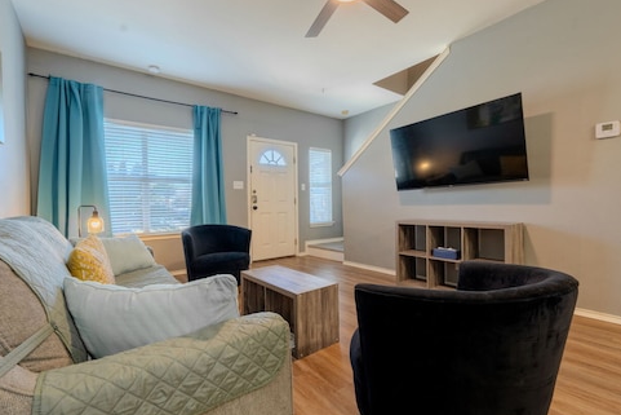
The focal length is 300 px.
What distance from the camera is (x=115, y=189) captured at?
11.5 feet

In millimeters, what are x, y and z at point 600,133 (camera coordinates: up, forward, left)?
(566, 2474, -2219)

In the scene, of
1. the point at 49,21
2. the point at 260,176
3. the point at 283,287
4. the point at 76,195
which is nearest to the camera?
the point at 283,287

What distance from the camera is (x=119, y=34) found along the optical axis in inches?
110

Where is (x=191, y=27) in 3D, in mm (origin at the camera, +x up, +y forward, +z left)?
(1698, 2731, 1144)

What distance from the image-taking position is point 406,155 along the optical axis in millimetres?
3538

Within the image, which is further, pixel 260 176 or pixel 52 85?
pixel 260 176

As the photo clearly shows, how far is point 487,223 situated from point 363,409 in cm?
238

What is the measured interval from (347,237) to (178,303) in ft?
12.2

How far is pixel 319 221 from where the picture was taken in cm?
582

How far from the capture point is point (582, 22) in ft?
8.39

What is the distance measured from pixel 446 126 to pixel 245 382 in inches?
122

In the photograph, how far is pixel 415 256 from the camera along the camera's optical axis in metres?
3.42

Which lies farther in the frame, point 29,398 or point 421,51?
point 421,51

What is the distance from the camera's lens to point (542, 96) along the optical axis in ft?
9.07

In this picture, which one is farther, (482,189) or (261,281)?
(482,189)

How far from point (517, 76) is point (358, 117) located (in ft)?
10.3

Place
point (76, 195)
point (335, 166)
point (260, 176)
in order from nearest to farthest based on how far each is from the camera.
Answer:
point (76, 195) < point (260, 176) < point (335, 166)

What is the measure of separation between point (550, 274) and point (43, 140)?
13.8ft

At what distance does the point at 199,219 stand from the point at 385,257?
2.60 meters

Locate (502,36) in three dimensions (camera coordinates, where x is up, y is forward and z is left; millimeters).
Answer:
(1621, 2981, -1804)

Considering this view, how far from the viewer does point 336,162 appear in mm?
6050

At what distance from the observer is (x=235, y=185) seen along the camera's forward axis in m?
4.51
